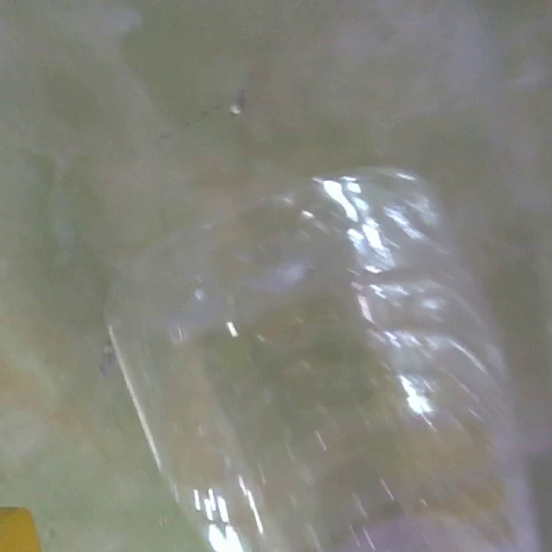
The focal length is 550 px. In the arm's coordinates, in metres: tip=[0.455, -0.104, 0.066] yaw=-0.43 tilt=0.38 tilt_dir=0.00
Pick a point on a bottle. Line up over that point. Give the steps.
Bottle: pixel (309, 355)
Spot straight below the gripper: (245, 391)
Error right in the picture ≈ 0.016 m
Error up in the picture ≈ 0.008 m
Picture right, in the arm's axes = (cos(yaw), sin(yaw)) = (cos(-0.43), sin(-0.43)) = (0.909, -0.417)
Picture up, in the arm's axes = (-sin(yaw), cos(yaw)) = (0.417, 0.909)
Move = error right × picture right + error up × picture up = 0.016 × (0.909, -0.417) + 0.008 × (0.417, 0.909) = (0.018, 0.001) m
New position = tip + move = (0.455, -0.104) + (0.018, 0.001) = (0.473, -0.103) m
Length of the move = √(0.018² + 0.001²) = 0.018 m
Lined up before moving (within 0.02 m)? 0.018 < 0.02, so yes
